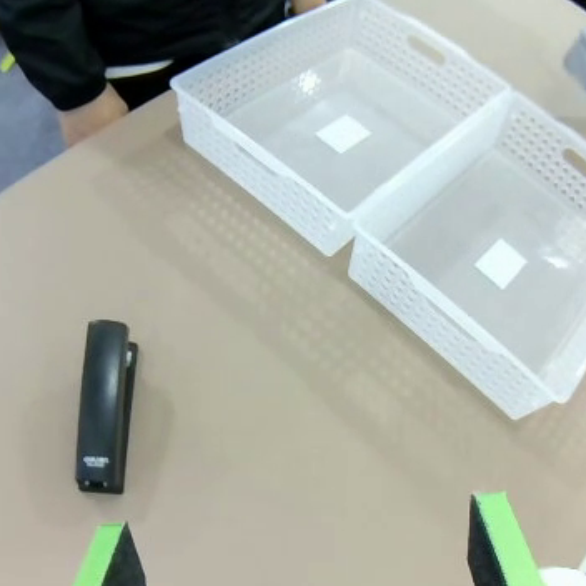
If the image were flipped top to bottom before planning, on which side, left or right, would the stapler appear?
left

Which side should I shove the stapler from, left or right, so it slides out of the frame across the closer side edge?
right

